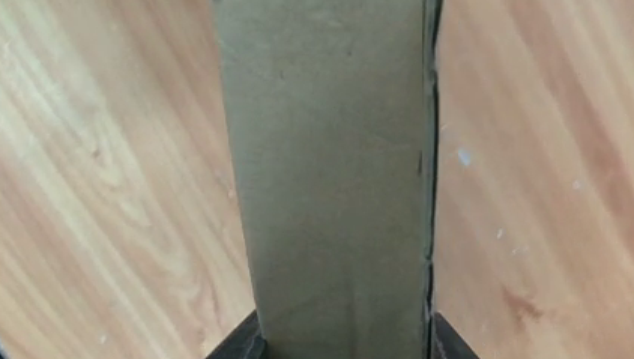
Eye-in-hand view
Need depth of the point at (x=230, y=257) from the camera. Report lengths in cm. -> I'd estimate 27.5 centimetres.
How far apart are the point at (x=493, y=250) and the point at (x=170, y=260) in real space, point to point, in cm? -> approx 14.1 centimetres
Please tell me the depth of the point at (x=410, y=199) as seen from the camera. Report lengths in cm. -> Its depth is about 10.4 centimetres.
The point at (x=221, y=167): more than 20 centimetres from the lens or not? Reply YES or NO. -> YES
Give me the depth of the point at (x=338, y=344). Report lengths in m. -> Depth: 0.114 metres.
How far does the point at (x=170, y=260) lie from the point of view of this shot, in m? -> Estimated at 0.273 metres.
